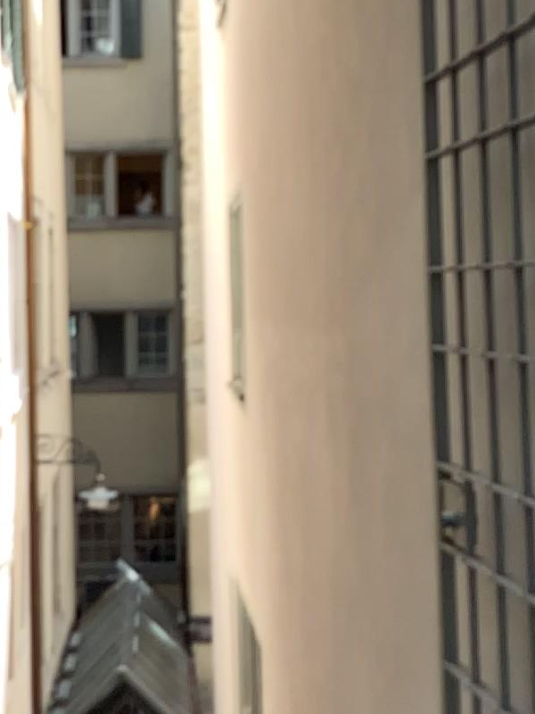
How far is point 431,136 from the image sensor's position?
2925 millimetres

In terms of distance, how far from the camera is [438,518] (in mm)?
3051

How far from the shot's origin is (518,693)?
95.3 inches

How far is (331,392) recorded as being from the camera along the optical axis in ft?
14.9

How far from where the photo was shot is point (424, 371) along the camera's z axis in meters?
3.46

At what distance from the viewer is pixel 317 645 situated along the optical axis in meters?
4.80

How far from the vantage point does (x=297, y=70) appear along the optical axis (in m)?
4.88

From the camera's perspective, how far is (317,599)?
189 inches
